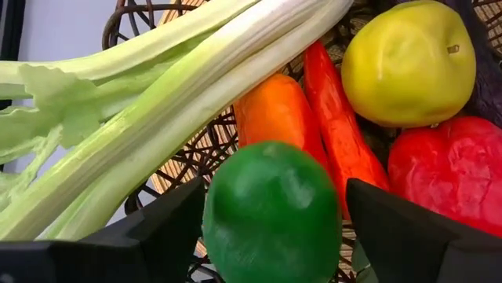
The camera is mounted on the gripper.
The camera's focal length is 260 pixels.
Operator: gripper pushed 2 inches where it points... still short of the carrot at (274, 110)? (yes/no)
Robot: yes
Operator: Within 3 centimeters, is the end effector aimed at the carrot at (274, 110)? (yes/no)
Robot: yes
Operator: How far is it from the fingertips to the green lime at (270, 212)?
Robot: 13 millimeters
